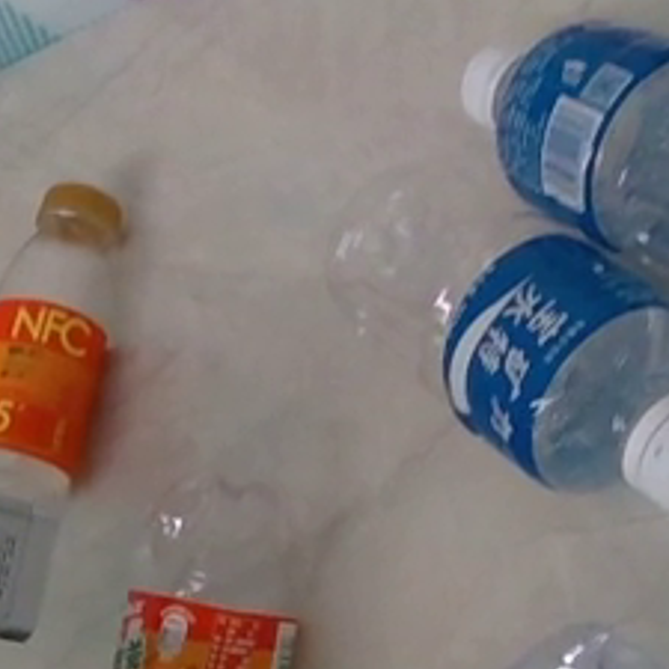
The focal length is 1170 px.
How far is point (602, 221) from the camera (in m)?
0.338
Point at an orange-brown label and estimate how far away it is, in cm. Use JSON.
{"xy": [34, 385], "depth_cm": 53.1}
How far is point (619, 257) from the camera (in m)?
0.341
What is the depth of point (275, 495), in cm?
46.5
